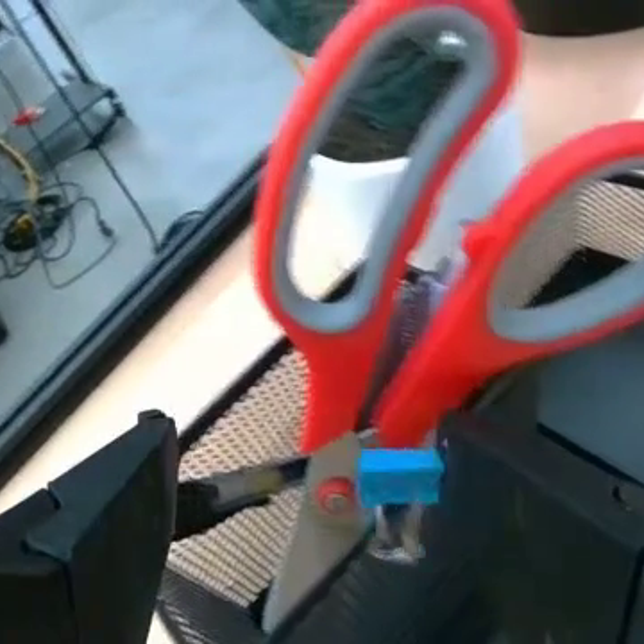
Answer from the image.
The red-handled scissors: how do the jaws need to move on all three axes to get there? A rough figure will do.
0.04 m right / 0.01 m up / 0.01 m forward
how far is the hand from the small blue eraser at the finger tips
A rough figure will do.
0.02 m
